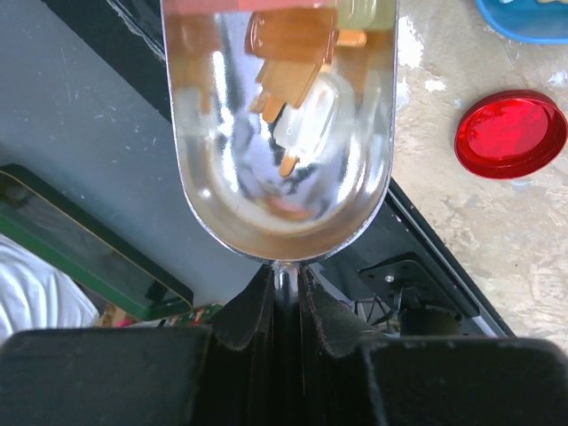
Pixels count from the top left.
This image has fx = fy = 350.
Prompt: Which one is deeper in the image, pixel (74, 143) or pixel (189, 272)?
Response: Pixel (189, 272).

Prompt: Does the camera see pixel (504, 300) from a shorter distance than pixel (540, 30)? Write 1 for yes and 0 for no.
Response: 0

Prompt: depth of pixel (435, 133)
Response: Approximately 25.3 centimetres.

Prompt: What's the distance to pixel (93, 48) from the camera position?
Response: Approximately 27.2 centimetres.

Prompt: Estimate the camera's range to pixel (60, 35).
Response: Approximately 27.2 centimetres.

